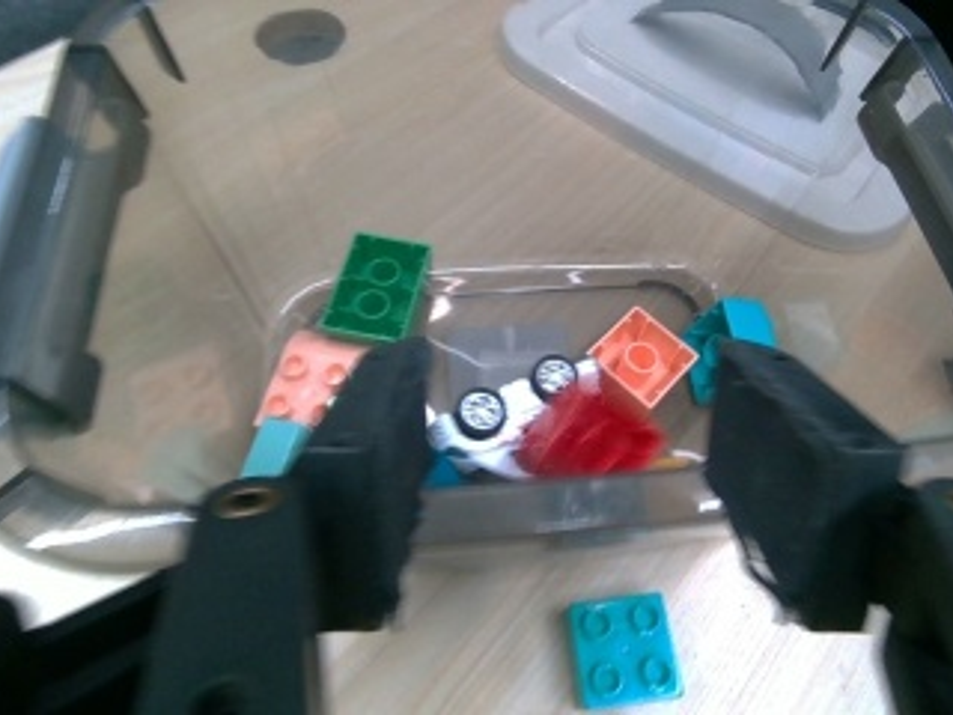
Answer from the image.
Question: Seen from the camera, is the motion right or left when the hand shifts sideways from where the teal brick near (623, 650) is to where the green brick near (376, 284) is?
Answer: left

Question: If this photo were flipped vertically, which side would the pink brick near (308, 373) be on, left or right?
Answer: left

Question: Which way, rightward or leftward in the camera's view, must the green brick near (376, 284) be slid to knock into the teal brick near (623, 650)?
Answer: rightward

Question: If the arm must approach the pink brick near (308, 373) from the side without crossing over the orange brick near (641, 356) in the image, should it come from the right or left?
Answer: left

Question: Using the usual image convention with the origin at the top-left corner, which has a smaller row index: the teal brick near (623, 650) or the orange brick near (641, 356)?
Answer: the orange brick

